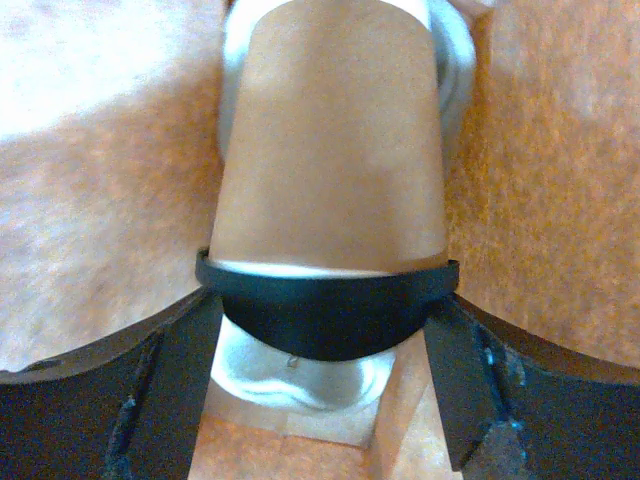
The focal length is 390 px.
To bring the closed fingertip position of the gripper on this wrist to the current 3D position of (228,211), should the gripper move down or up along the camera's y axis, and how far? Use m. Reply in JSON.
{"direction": "up", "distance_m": 0.029}

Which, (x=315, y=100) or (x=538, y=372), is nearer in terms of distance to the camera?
(x=538, y=372)

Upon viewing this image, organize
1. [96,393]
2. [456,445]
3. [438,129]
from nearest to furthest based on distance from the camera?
[96,393] < [456,445] < [438,129]

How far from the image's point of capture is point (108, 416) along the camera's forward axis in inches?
2.81

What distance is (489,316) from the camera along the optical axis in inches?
4.15

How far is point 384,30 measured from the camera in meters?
0.133

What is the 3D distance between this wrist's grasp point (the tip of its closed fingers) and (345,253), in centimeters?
3.8

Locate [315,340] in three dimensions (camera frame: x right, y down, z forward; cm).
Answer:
(-0.3, 3.0, 11.8)

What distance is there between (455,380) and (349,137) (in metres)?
0.079

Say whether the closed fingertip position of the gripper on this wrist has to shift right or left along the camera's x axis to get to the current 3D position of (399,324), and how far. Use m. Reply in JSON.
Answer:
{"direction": "right", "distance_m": 0.024}

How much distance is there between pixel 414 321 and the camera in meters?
0.124

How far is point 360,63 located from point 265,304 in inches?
3.31

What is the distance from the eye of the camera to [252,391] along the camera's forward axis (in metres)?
0.164

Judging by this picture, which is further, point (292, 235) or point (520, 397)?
point (292, 235)

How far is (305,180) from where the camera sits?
0.398ft

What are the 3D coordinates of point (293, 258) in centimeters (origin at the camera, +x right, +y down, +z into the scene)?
(-1.0, 0.5, 11.7)

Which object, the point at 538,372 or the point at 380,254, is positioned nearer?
the point at 538,372

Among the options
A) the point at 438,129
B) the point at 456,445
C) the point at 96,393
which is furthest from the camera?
the point at 438,129

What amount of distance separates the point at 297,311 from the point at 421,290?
0.125ft

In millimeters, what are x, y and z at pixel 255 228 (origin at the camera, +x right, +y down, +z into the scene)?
(-22, -4, 124)

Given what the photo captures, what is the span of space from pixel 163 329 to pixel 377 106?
0.303 feet

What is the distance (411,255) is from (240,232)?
5.5cm

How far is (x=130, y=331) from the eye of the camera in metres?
0.096

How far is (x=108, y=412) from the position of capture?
71mm

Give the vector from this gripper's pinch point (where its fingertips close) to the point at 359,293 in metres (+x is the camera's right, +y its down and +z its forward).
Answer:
(0.011, -0.004, -0.035)

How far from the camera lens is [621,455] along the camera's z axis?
0.053m
